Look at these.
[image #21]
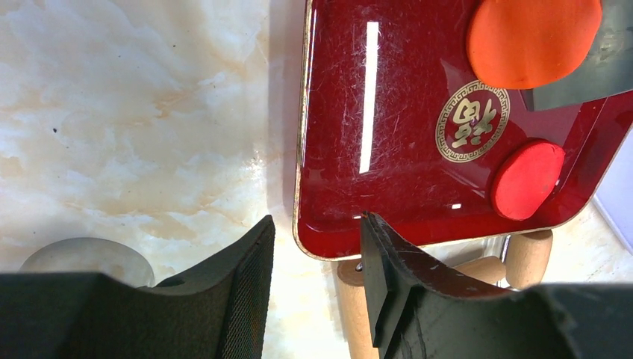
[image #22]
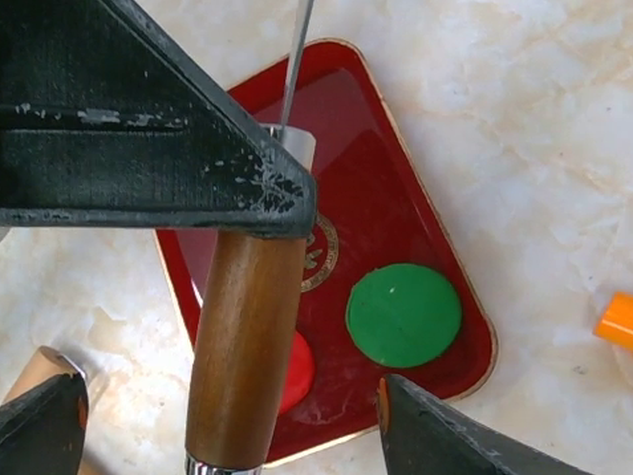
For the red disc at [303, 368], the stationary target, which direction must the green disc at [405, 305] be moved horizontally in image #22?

left

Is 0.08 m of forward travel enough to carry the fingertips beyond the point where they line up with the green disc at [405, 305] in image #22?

no

